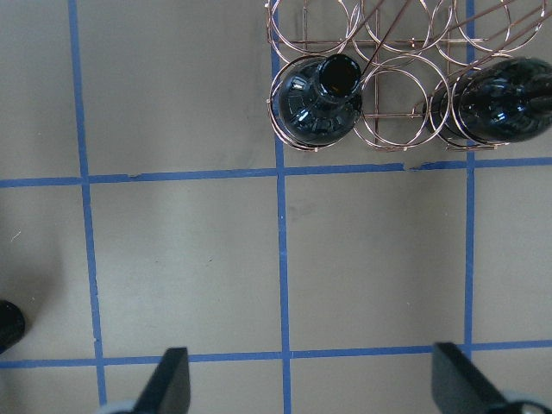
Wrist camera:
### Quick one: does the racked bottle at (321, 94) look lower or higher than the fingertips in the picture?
higher

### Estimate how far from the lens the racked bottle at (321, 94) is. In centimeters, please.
24.2

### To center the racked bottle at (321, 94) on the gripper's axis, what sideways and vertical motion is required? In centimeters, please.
1.4 right, 11.9 up

